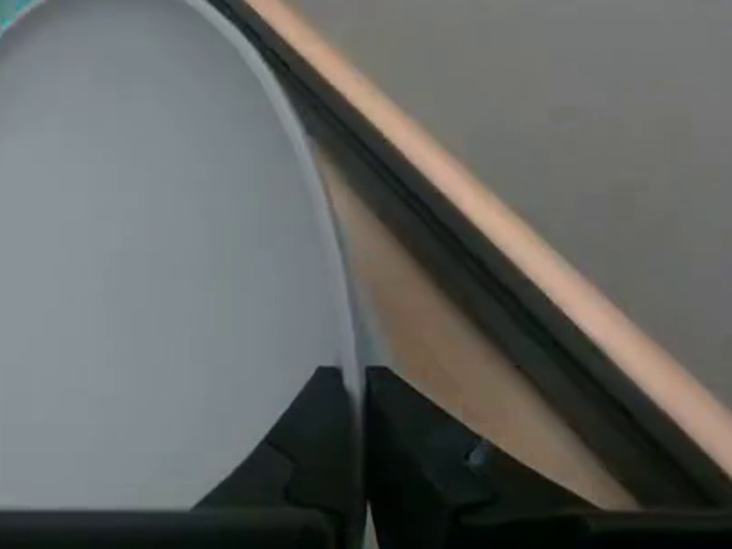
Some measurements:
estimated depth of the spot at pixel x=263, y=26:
9.5 in
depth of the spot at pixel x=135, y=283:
6.3 in
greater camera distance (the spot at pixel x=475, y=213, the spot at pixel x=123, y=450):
the spot at pixel x=475, y=213
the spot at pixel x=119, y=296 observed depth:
6.4 in
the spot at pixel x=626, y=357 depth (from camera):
6.5 in
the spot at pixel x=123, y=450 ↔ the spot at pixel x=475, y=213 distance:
5.0 in
